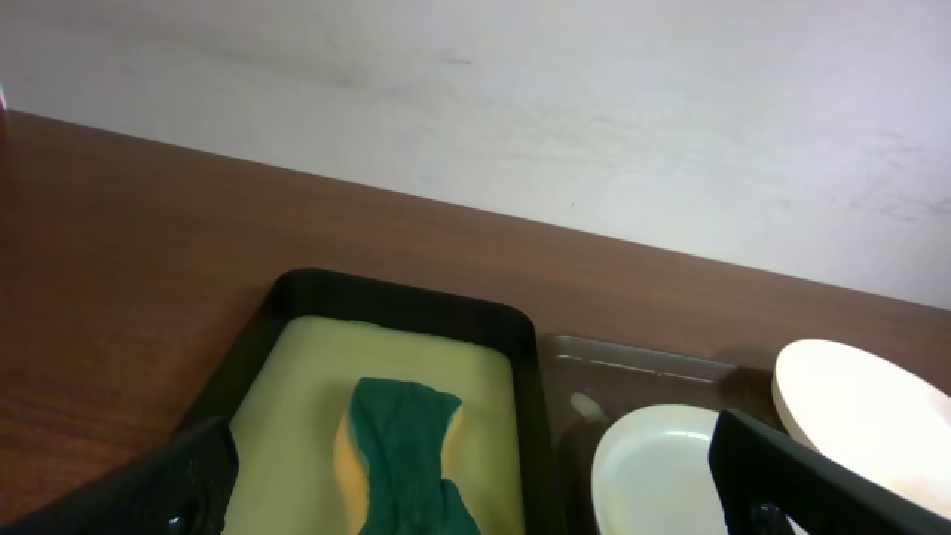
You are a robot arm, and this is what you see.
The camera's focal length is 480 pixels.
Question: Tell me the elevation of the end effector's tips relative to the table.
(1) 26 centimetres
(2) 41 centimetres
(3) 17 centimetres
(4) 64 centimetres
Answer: 3

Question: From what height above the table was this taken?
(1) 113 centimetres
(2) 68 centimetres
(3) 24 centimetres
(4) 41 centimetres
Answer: 3

